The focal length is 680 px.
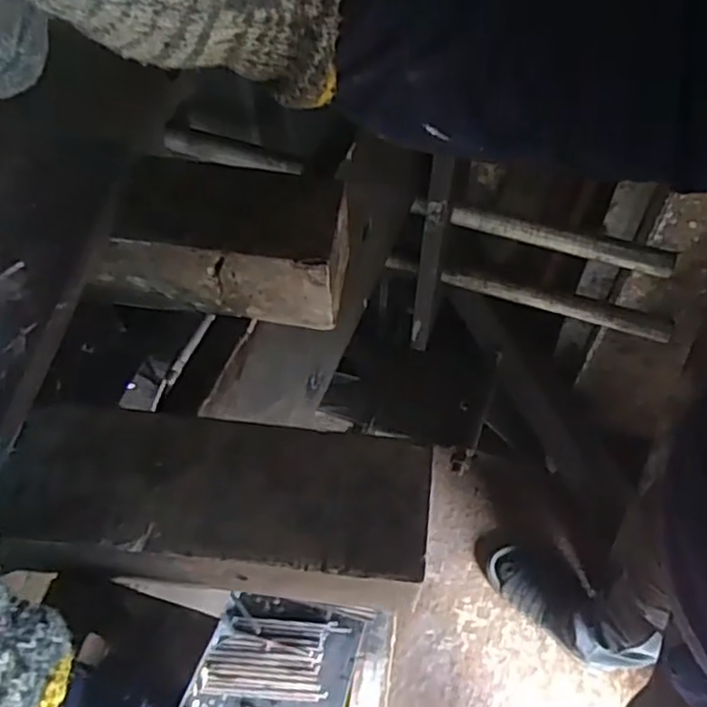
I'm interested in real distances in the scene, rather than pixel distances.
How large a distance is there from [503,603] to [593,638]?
0.184 meters

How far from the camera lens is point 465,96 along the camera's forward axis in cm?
27.9

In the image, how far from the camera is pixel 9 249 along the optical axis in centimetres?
27.3

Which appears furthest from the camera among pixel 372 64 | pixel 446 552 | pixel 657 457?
pixel 446 552

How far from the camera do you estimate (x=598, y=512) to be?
1.230 m

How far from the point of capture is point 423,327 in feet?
2.531

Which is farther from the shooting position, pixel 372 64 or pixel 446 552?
pixel 446 552

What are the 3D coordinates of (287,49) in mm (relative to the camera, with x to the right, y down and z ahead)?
(-23, -107, 242)

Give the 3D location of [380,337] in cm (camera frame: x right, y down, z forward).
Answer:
(4.0, -2.3, 101.0)

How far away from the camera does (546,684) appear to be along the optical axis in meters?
1.115

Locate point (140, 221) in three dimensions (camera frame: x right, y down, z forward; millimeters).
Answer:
(-87, -54, 288)

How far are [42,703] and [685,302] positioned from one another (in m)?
0.953

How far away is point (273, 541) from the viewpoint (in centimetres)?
21.9

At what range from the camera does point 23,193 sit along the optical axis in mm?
287

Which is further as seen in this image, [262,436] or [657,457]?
[657,457]

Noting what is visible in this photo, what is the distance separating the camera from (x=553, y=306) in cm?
72.5

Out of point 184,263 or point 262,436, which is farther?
point 184,263

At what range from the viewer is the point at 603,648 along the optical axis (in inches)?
40.13

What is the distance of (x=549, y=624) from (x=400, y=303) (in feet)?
1.978

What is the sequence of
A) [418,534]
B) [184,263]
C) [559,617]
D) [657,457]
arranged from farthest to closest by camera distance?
[559,617], [657,457], [184,263], [418,534]

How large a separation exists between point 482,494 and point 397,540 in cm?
110.5

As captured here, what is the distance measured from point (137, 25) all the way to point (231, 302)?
127 mm

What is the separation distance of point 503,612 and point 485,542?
12.4 cm
